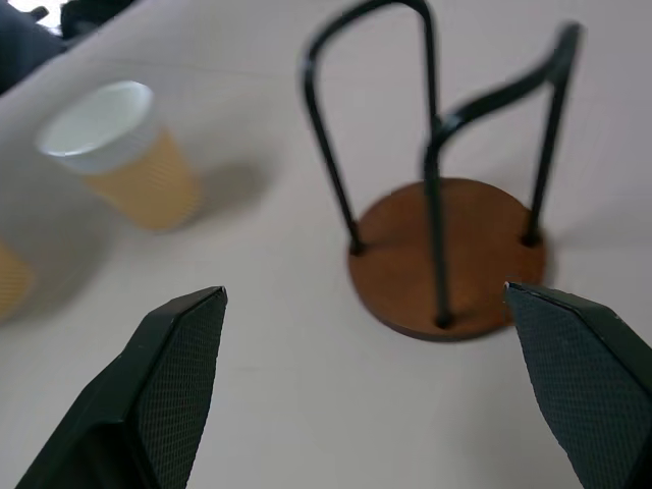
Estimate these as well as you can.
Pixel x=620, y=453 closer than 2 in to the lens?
Nope.

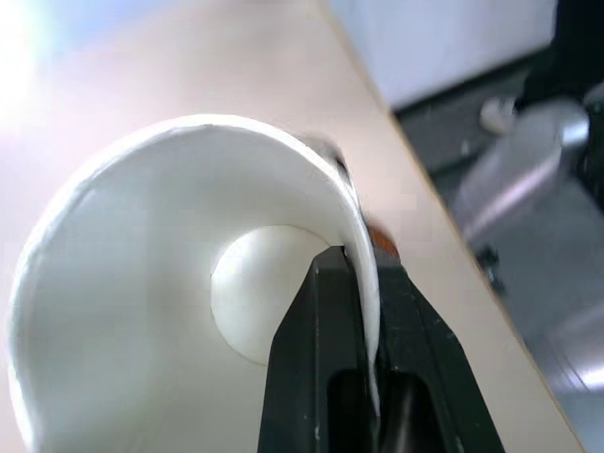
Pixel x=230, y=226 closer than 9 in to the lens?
Yep.

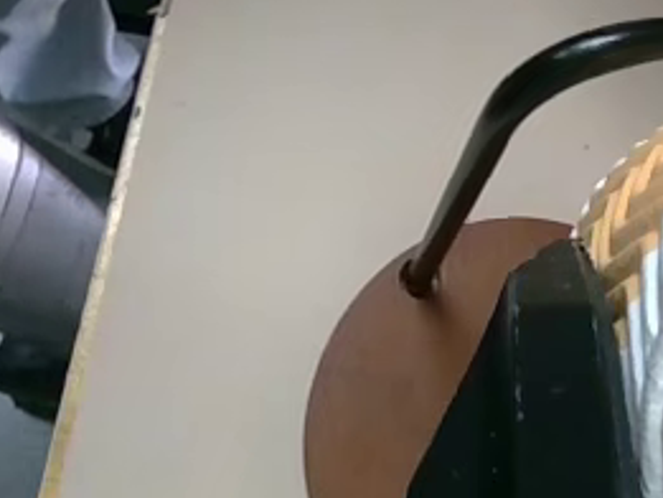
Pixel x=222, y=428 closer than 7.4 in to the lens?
Nope.

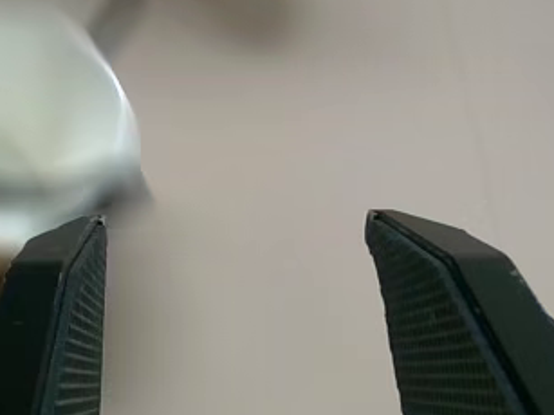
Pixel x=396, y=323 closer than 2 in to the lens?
Nope.

